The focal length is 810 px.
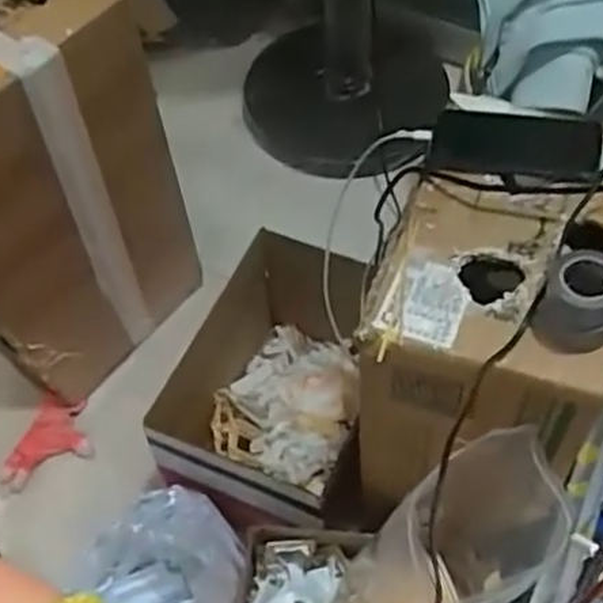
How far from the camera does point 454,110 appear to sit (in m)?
0.856

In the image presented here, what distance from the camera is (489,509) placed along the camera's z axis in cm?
86.0

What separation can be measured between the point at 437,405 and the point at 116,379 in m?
0.723

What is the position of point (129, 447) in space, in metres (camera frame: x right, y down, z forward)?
(-0.270, 0.230, 1.261)

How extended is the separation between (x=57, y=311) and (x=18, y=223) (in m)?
0.161

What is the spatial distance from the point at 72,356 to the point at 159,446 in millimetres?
250

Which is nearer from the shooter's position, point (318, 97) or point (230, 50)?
point (318, 97)

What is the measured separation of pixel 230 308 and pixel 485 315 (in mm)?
560

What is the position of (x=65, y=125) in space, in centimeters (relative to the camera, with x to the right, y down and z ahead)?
(-28.4, -21.1, 98.4)

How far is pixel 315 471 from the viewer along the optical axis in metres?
1.186

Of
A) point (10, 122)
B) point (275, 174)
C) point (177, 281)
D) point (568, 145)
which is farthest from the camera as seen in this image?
point (275, 174)

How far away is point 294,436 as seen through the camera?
3.916 feet

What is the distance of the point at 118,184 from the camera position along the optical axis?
1143 millimetres

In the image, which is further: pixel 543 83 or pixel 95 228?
pixel 95 228

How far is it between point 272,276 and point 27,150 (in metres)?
0.428

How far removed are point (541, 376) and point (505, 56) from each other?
49.6 centimetres

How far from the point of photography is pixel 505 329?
69.2 cm

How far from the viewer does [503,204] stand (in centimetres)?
78.7

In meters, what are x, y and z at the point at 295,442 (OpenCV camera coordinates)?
(-0.009, 0.209, 1.188)

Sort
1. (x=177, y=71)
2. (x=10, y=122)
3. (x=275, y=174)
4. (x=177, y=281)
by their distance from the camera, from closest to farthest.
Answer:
(x=10, y=122), (x=177, y=281), (x=275, y=174), (x=177, y=71)

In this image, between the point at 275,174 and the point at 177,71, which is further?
the point at 177,71

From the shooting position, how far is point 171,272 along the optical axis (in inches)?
52.60

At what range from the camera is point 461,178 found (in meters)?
0.809
